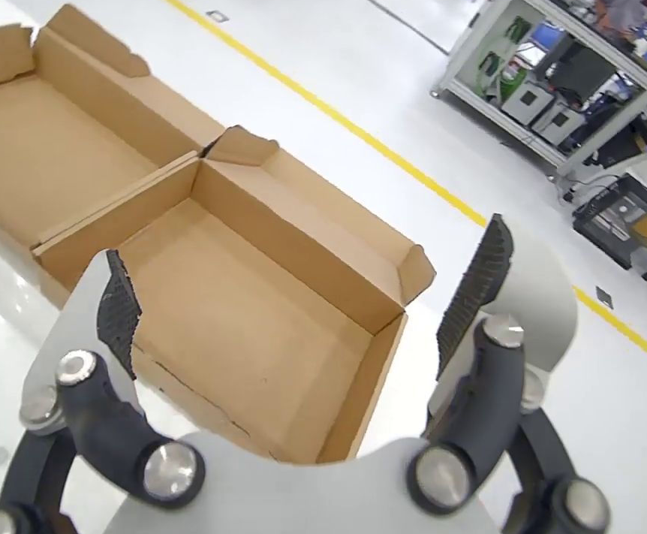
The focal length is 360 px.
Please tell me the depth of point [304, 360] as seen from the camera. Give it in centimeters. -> Point [304, 360] has a depth from the camera of 41.8 centimeters.
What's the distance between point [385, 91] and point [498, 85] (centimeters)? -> Measured point to point, point [385, 91] and point [498, 85] are 96.8 centimeters apart.
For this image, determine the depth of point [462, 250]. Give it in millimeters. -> The distance between the lens and point [462, 250] is 1826 millimeters.
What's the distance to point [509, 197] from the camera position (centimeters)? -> Along the camera's viewing axis, point [509, 197] is 231.6 centimeters out.
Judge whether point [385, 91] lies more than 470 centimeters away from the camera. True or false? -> false
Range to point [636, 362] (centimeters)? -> The camera sees point [636, 362] at a depth of 194.1 centimeters.
